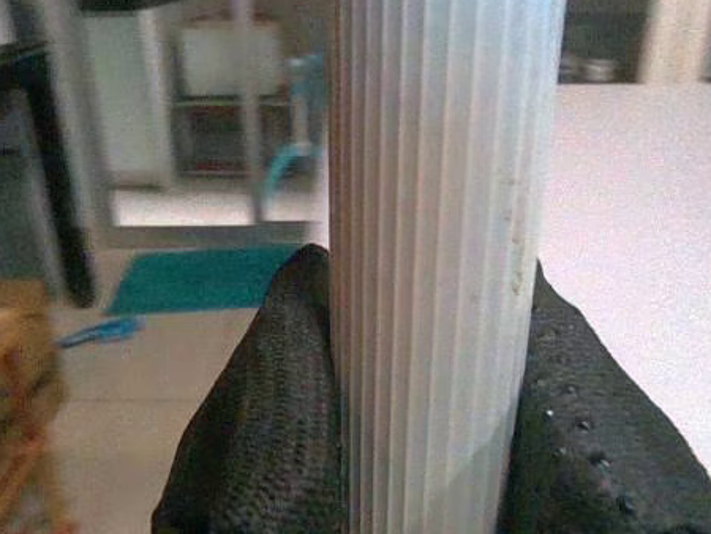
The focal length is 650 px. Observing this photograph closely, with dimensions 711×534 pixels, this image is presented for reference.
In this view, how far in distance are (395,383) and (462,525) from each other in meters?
0.019

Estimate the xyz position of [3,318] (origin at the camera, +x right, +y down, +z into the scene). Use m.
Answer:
(-0.464, 0.067, 0.847)

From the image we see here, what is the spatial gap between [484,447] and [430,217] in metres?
0.025

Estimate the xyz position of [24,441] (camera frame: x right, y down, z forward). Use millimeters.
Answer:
(-458, 240, 897)

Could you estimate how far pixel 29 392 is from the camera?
89.2 cm

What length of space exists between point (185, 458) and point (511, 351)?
0.033m

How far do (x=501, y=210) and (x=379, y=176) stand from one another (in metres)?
0.012

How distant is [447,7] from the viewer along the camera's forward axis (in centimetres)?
5.5

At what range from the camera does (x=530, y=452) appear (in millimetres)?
62

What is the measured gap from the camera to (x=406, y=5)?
0.056 m

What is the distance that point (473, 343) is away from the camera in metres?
0.063

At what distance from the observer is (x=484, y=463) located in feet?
0.224

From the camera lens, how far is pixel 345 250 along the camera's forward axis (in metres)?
0.066

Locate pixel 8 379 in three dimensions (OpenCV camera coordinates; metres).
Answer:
(-0.465, 0.150, 0.865)

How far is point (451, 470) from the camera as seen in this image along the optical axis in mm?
68

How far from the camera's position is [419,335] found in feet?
0.206

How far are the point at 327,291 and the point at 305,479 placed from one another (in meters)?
0.025
